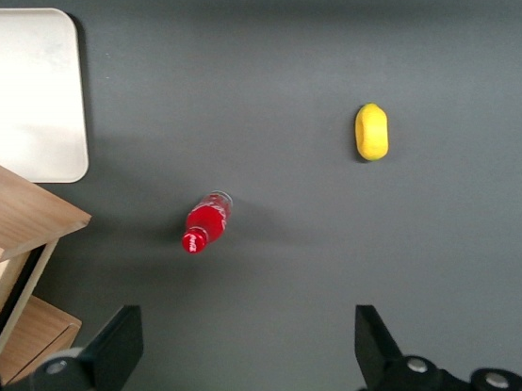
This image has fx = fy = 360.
1. Nearer to camera: the red bottle, or the lemon?
The red bottle.
2. I'm wondering whether the lemon is less wide than 9 centimetres. True or false?
True.
3. How much does the lemon measure along its longest side?
8.8 centimetres.
